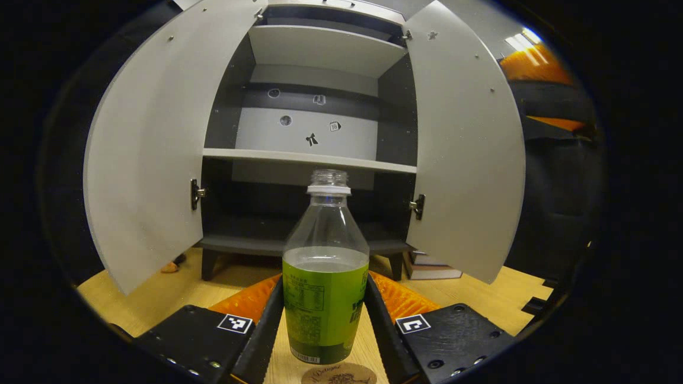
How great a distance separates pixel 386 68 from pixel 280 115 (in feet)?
1.377

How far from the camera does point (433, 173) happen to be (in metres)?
0.340

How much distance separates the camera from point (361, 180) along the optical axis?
0.597 m

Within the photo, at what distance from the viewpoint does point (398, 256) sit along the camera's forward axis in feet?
1.340

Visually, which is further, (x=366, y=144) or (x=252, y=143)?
(x=366, y=144)

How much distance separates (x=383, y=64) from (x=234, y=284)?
84.6cm

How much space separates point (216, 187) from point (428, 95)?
53.4 centimetres

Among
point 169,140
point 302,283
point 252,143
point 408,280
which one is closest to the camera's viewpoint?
point 302,283

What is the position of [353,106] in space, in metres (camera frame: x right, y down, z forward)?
(0.047, -0.330, 0.589)

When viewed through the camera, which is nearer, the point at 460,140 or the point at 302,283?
the point at 302,283

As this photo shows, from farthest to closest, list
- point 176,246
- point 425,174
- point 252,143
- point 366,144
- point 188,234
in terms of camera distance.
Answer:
1. point 366,144
2. point 252,143
3. point 425,174
4. point 188,234
5. point 176,246

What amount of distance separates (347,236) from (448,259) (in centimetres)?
26.5

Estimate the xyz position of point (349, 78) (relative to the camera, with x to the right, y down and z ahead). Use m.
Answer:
(0.039, -0.469, 0.575)

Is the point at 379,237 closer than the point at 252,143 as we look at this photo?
Yes

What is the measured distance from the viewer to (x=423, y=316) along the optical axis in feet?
0.225

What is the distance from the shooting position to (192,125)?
0.213m

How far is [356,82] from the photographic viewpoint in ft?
1.916

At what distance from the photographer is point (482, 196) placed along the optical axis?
0.224 metres

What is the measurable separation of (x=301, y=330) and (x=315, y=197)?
11.1 cm

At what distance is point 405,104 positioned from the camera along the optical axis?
1.449ft

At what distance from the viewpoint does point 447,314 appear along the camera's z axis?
6.6 cm

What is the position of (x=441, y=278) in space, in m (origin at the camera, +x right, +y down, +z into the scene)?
(0.282, 0.266, 0.418)

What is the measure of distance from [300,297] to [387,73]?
72.0 cm
